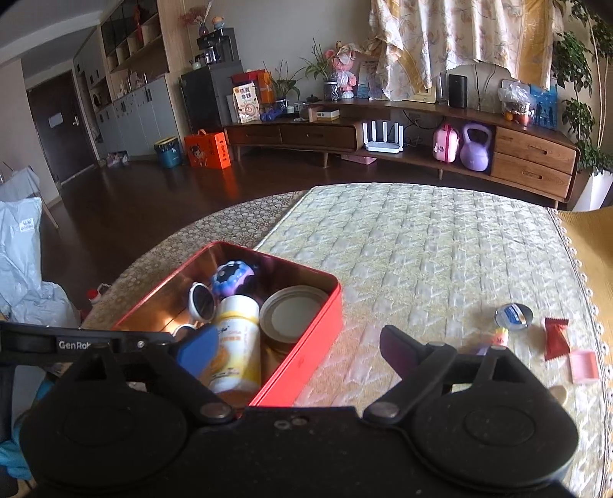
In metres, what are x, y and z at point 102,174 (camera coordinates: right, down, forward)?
(-2.899, -1.275, 3.307)

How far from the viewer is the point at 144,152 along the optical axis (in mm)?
3071

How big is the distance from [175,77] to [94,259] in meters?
1.919

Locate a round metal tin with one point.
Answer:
(293, 314)

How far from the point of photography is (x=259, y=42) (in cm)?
181.4

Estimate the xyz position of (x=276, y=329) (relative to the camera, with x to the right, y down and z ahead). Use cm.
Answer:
(-2.4, 6.6, 27.2)

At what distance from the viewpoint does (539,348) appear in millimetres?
223

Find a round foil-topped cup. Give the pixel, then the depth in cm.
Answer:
(513,316), 24.7 cm

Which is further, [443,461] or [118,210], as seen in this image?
[118,210]

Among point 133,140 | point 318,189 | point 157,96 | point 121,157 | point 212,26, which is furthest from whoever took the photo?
point 121,157

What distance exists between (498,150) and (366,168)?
2.960 ft

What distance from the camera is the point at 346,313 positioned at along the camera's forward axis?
1.032ft

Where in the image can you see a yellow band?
(240, 315)

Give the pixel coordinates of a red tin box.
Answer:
(314,344)

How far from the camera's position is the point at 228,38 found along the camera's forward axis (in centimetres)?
185.0

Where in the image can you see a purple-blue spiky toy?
[233,277]

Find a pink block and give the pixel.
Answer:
[584,366]

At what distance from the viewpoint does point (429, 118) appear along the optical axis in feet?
5.118

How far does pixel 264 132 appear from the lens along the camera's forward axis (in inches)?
77.26

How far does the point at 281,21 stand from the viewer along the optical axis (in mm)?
1597

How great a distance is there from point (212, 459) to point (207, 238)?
0.479 metres

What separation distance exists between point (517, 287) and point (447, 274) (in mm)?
106

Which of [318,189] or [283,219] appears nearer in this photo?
[283,219]
